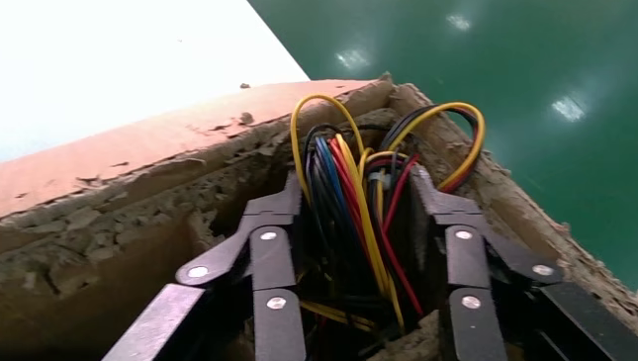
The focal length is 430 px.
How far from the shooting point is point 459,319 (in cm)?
8.7

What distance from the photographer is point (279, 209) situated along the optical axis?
0.129 metres

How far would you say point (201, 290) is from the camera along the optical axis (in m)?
0.097

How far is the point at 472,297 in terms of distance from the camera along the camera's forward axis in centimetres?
9.2

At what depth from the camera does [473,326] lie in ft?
0.279
